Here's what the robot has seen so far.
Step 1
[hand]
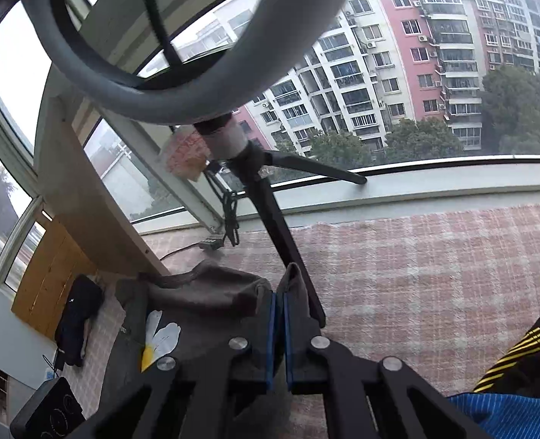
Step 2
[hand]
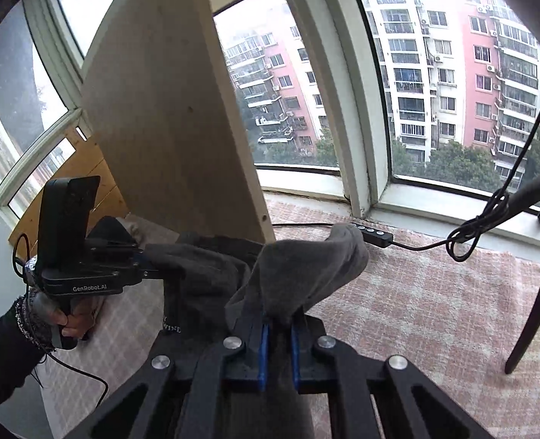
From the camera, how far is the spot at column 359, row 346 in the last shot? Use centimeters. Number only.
18

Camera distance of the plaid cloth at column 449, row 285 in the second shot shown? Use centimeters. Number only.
18

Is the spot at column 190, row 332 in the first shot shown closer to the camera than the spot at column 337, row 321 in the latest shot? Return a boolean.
False

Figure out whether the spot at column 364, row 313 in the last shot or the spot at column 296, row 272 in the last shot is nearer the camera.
spot at column 296, row 272 in the last shot

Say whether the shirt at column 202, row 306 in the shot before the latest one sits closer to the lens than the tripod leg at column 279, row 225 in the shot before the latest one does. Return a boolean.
False

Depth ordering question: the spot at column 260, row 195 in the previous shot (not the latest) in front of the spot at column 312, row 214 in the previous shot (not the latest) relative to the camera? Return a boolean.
True

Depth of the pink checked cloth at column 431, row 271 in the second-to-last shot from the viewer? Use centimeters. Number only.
20

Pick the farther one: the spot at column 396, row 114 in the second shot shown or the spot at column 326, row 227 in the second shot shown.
spot at column 326, row 227 in the second shot shown

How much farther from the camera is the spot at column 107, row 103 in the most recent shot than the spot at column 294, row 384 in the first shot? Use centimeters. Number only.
26

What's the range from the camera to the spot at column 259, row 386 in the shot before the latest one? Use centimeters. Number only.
6

